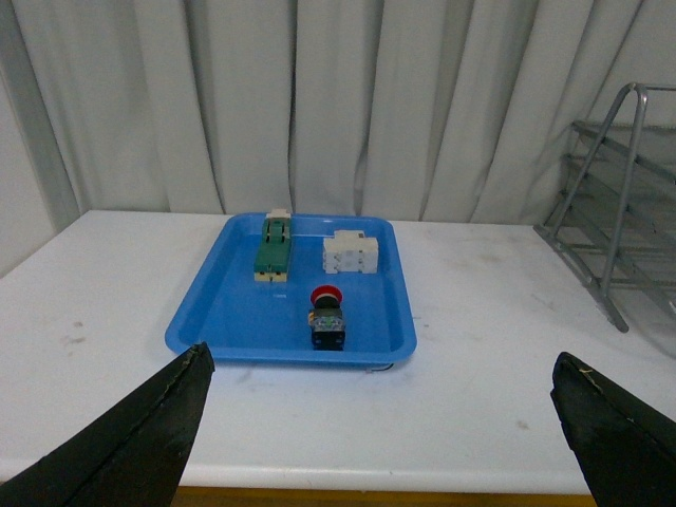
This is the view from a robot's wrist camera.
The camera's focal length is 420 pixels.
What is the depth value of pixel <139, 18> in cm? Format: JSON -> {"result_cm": 56.7}
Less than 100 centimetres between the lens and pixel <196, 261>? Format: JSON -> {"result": true}
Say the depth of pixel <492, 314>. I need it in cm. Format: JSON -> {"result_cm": 53.2}
